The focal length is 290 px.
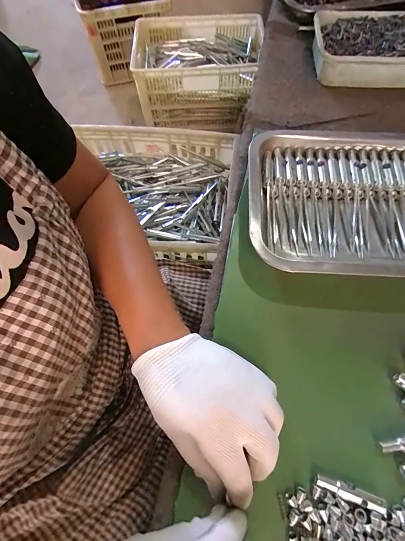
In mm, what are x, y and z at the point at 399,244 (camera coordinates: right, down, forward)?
(213, -28, 314)

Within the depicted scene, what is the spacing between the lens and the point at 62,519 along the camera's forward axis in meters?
0.352

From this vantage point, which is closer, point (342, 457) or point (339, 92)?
point (342, 457)

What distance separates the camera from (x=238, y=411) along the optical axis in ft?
0.676

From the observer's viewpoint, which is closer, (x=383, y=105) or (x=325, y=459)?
(x=325, y=459)

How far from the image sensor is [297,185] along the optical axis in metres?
0.338

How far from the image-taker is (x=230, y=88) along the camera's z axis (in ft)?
3.369

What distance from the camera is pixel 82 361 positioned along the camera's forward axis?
0.279m

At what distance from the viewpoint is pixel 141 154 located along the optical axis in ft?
2.817

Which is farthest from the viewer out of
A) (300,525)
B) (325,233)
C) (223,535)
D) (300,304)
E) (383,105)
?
(383,105)

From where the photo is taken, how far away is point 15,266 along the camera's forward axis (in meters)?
0.194

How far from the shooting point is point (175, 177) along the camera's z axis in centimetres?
81.3

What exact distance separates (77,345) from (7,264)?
0.091 m

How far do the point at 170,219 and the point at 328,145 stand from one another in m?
0.484

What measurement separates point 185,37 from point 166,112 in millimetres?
286

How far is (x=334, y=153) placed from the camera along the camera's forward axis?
0.350 metres

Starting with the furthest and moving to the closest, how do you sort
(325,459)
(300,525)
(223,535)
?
(325,459) > (300,525) > (223,535)

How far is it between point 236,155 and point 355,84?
1.227 feet

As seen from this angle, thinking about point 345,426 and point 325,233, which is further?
point 325,233

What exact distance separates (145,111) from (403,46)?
88.6cm

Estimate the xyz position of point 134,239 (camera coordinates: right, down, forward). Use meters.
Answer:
(-0.075, -0.034, 0.322)

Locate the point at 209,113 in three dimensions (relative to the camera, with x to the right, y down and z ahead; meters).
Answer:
(0.027, -0.596, 1.108)

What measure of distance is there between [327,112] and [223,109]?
2.579ft
